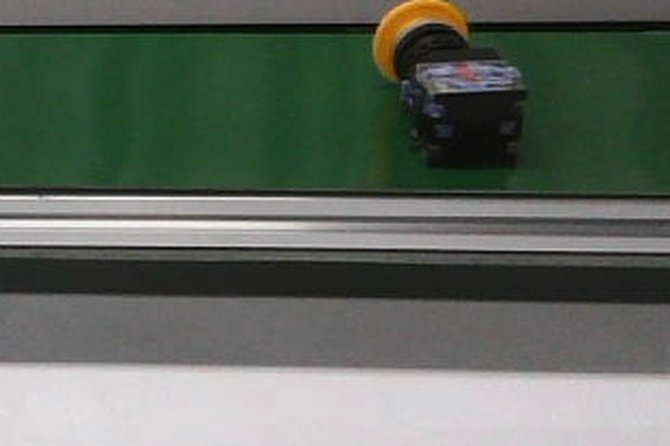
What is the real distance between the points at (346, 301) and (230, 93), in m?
0.095
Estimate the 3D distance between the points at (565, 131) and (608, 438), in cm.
11.1
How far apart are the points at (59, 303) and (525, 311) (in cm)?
18.0
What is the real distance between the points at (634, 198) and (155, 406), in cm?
17.5
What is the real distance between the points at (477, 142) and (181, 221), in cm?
10.6
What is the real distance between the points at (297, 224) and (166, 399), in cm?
7.5
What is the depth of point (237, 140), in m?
0.390
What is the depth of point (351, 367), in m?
0.375
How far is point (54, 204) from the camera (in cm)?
36.5
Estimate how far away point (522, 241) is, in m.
0.361
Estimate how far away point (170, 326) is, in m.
0.401
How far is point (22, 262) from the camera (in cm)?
44.1
